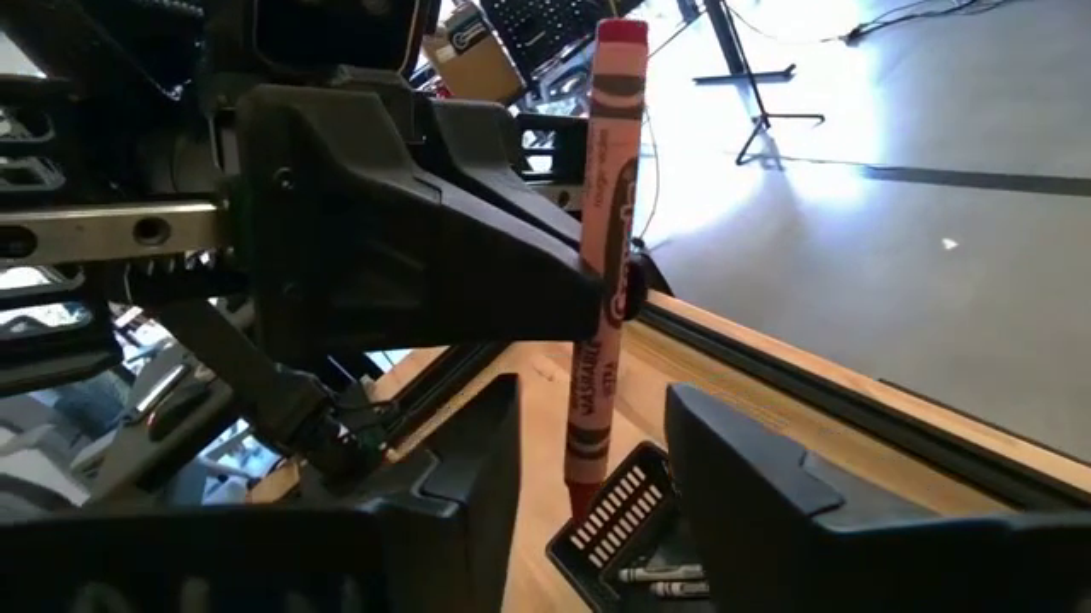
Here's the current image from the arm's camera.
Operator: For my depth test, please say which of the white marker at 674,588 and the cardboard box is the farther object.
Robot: That would be the cardboard box.
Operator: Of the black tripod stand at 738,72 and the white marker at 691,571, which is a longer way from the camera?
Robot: Probably the black tripod stand.
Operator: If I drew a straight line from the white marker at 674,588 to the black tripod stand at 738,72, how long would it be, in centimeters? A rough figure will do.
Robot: It's about 314 centimetres.
